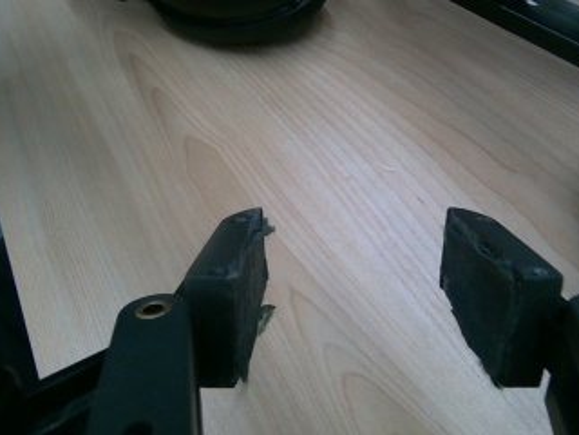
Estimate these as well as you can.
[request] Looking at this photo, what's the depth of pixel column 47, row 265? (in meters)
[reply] 0.240 m
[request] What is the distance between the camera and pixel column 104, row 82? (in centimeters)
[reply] 30.8 cm
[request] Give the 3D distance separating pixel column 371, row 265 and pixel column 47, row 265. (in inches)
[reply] 7.4 in
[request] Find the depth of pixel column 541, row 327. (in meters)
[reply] 0.067 m
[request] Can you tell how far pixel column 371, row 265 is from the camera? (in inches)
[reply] 7.5 in
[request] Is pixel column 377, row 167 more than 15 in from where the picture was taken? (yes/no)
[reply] no
